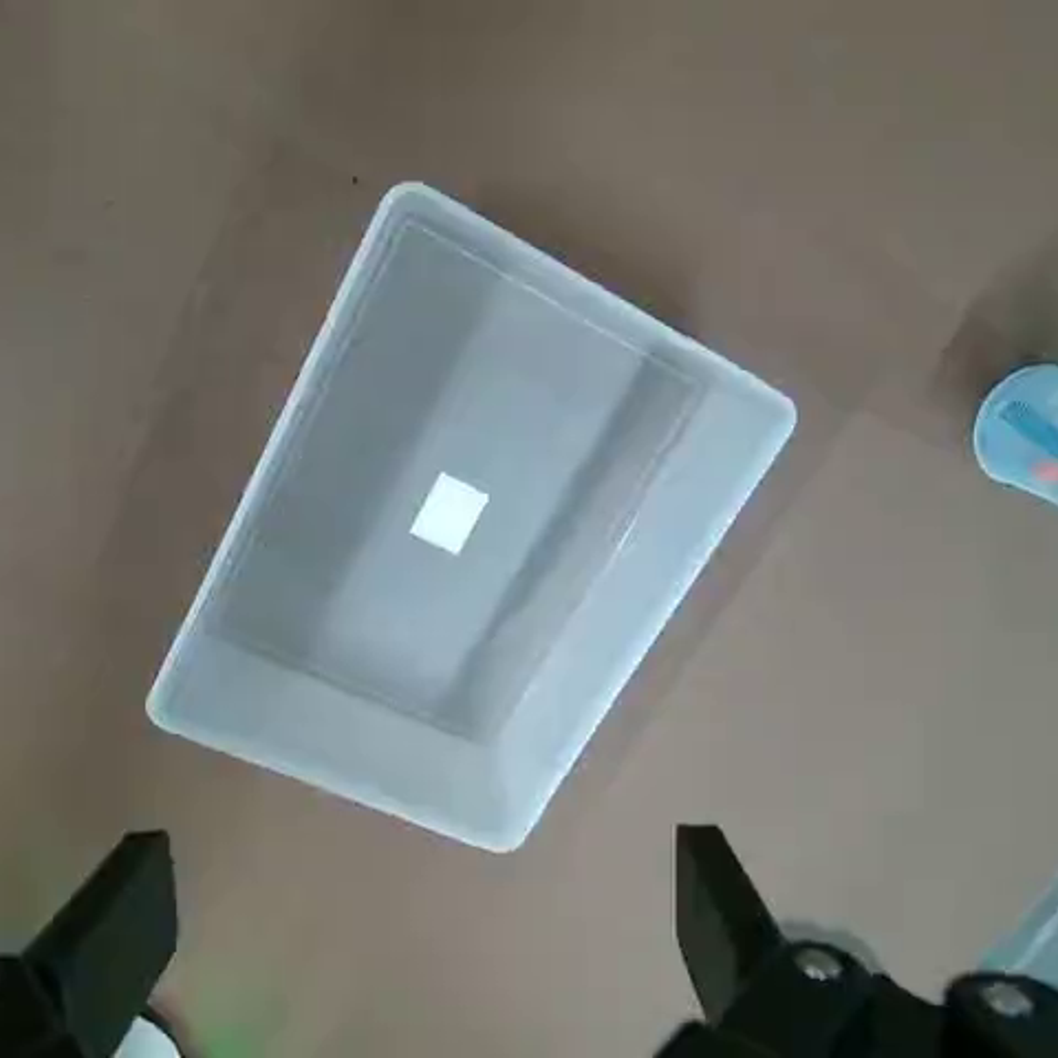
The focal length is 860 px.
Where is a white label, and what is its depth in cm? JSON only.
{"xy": [455, 505], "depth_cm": 55.5}
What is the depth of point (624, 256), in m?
0.511
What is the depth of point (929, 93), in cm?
49.6
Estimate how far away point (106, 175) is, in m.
0.468
